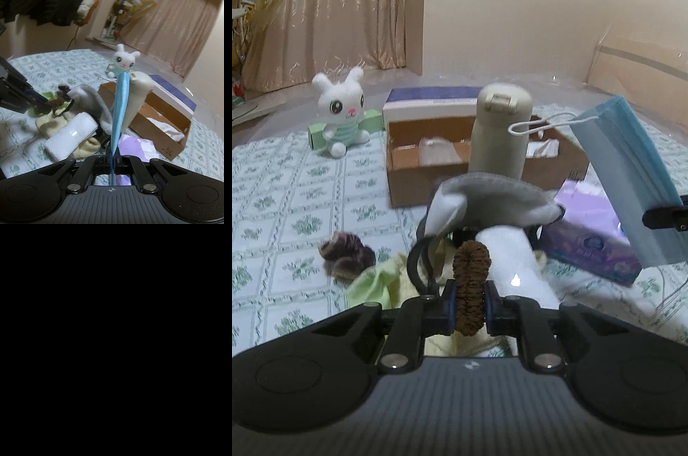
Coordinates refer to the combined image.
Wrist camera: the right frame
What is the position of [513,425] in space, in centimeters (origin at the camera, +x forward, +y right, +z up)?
(3.8, 1.0, -3.8)

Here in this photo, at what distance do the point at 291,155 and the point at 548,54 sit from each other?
161.8 centimetres

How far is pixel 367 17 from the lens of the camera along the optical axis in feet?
4.62

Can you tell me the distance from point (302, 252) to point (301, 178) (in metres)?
0.21

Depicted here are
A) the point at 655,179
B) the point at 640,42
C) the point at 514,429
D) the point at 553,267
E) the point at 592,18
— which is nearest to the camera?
the point at 514,429

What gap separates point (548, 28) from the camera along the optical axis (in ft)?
4.06

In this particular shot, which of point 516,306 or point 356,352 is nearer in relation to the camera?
point 356,352

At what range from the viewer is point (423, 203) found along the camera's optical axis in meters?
0.38

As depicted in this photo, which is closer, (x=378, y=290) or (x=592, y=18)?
(x=378, y=290)

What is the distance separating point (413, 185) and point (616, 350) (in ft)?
1.10

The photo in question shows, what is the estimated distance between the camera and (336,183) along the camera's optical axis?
425 mm

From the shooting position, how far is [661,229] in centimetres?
17.5

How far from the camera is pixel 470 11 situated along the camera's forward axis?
107.5 cm

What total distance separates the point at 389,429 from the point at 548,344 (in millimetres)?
47

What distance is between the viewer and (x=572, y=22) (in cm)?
122.9

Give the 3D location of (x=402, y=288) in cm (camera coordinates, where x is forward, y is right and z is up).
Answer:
(25.6, -5.8, -6.2)

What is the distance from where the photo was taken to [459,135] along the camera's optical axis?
21.39 inches
